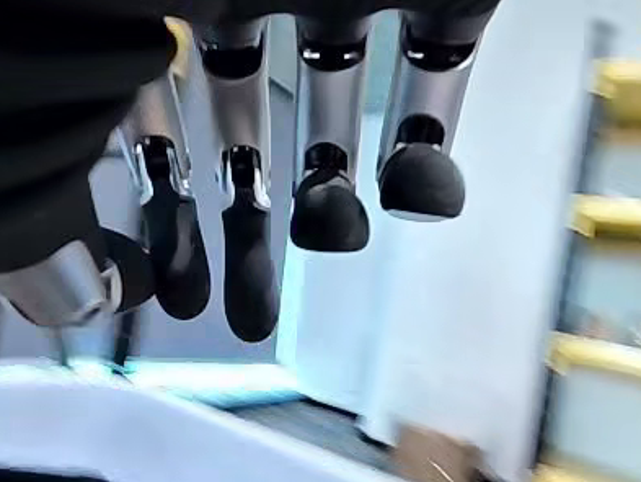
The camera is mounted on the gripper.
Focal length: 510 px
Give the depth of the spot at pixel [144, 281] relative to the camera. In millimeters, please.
135 mm

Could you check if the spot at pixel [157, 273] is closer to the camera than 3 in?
no

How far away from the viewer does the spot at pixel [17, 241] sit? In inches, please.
3.0 in

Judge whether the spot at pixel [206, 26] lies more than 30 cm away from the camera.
no

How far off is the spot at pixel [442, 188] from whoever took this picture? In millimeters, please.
139 mm

